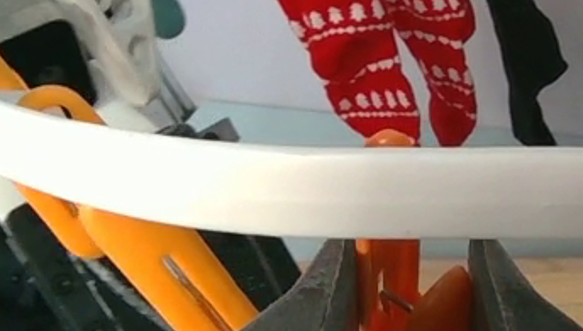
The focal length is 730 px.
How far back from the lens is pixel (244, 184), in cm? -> 12.1 cm
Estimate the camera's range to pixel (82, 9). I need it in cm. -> 23.8 cm
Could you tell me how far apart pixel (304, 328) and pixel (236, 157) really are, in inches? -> 1.4 in
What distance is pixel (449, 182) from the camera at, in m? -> 0.113 m
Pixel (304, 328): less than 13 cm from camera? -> yes
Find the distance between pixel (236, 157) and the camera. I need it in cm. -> 12.0 cm
